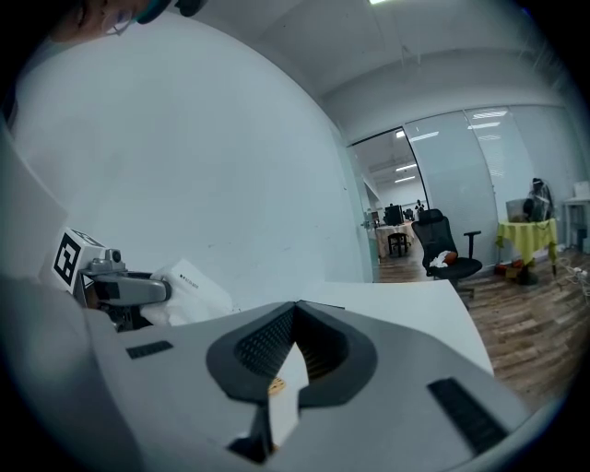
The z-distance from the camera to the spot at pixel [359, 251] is 4.3 ft.
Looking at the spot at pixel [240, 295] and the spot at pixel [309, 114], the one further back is the spot at pixel [309, 114].
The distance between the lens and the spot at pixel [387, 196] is 10.7 ft.
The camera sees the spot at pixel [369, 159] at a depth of 10.4 ft.
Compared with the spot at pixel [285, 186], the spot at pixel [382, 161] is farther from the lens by 8.0 ft.
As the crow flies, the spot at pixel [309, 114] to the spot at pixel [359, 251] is 4.6 ft.
